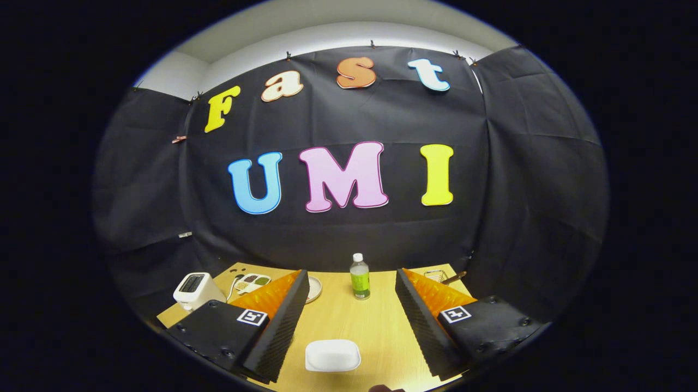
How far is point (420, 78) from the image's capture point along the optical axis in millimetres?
650

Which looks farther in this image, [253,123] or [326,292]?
[253,123]

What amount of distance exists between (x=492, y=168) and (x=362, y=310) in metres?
0.955

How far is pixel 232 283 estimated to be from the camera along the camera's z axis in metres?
0.628

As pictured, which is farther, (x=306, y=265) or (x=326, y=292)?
(x=306, y=265)

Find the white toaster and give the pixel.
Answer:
(194, 289)

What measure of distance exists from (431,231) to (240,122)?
1.167 m

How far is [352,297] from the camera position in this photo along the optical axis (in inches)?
22.19

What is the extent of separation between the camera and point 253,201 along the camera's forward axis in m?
0.788

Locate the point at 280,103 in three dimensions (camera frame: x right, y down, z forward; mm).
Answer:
(-362, -562, 696)

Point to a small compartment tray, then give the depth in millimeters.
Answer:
(253, 282), 640 millimeters

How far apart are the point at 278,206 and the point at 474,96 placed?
4.139 feet

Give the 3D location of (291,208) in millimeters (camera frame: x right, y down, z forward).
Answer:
(-283, 26, 780)

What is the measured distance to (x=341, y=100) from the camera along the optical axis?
0.694m

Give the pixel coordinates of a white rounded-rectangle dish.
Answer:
(332, 355)

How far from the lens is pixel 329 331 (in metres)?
0.390

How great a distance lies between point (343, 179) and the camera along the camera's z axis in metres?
0.744

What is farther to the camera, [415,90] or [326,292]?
[415,90]

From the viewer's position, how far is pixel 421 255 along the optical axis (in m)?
0.800

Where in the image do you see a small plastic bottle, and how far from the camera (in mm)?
(359, 277), 510 mm

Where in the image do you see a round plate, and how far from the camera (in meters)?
(314,288), 0.624 meters

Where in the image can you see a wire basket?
(435,275)

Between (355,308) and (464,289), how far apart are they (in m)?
0.391
